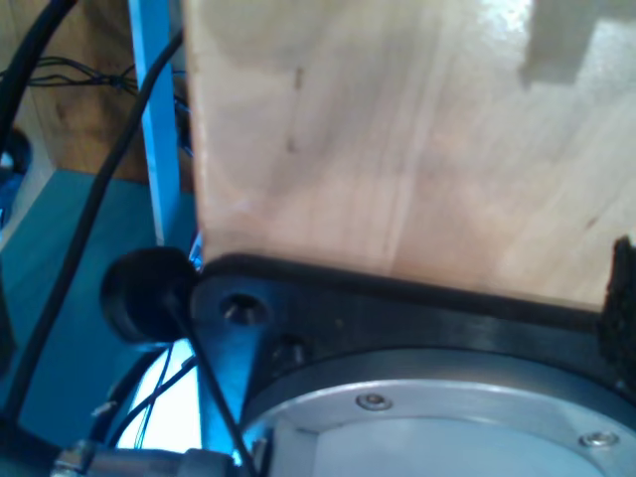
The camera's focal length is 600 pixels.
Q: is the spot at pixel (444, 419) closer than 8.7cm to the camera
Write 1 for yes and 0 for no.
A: 0
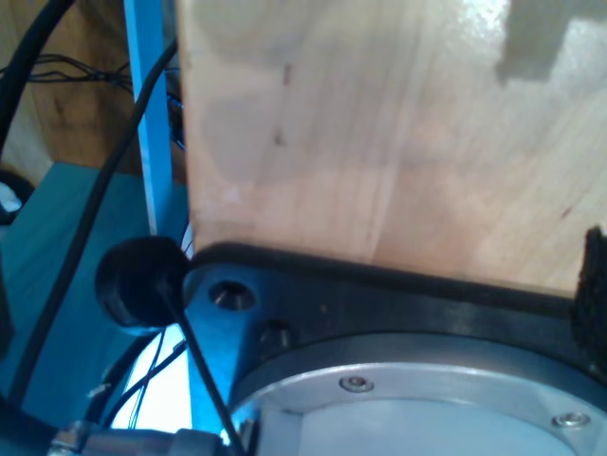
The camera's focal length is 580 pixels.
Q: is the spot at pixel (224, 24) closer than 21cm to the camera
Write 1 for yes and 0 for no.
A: 1
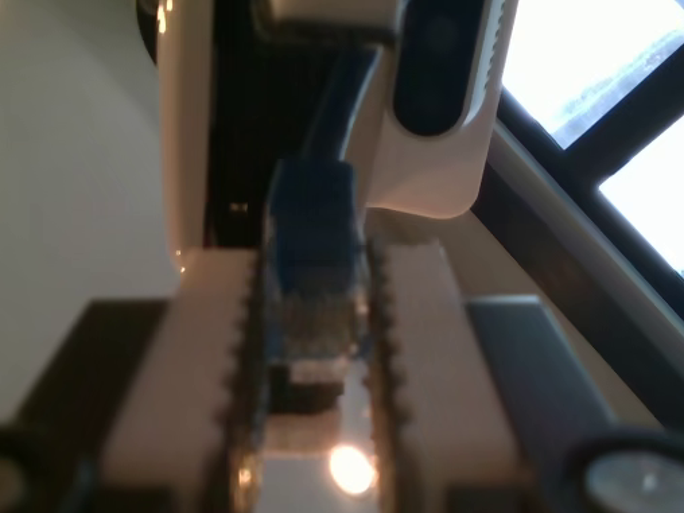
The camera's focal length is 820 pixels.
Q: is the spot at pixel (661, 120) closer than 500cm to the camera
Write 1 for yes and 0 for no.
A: 1
